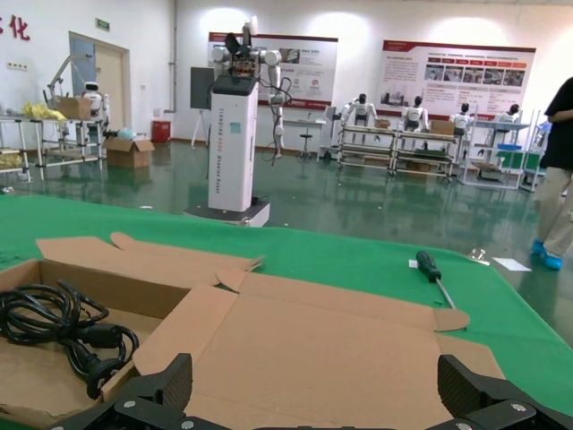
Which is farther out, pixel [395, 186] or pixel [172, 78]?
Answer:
pixel [172, 78]
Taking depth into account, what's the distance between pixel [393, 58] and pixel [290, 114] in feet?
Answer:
~6.8 feet
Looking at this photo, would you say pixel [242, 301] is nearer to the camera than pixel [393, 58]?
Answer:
yes
